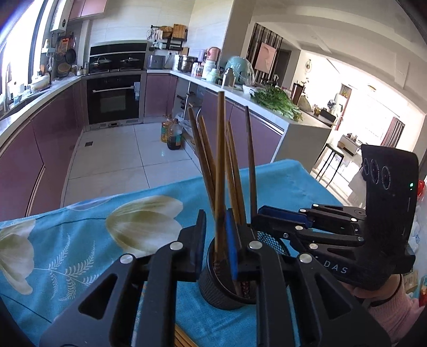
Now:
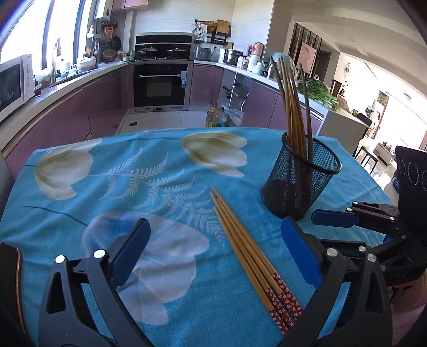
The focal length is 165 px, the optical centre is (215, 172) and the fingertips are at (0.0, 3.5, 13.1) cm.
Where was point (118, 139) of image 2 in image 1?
[49, 221]
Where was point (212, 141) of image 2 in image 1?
[140, 216]
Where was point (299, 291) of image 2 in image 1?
out of view
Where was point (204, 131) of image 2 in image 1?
[133, 199]
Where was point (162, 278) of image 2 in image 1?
out of view
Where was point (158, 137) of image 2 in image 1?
[84, 217]
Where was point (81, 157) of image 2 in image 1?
[24, 244]
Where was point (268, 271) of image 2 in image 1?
out of view
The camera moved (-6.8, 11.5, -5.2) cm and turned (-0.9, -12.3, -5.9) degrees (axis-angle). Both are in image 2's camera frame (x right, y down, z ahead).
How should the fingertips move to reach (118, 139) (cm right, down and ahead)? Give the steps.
Match in image 1: (49, 221)
Lens distortion: too large to triangulate
Estimated depth ≈ 26.4 cm
Right of the camera ≈ -17.9 cm
Down from the camera ≈ -6.1 cm
From the fingertips = (right, down, depth) - fingertips = (-17.9, -6.1, 26.4) - (0.0, 3.5, 13.1) = (-17.9, -9.6, 13.3) cm
Between the fingers? no
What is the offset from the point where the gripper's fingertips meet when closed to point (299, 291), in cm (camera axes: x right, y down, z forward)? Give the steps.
Match in image 1: out of view, so can't triangulate
Estimated depth ≈ 13.0 cm
Right of the camera ≈ 9.5 cm
Down from the camera ≈ 13.4 cm
From the fingertips = (right, down, depth) - fingertips = (9.5, 13.4, 13.0) - (0.0, 3.5, 13.1) = (9.5, 9.9, -0.1) cm
Between the fingers? no
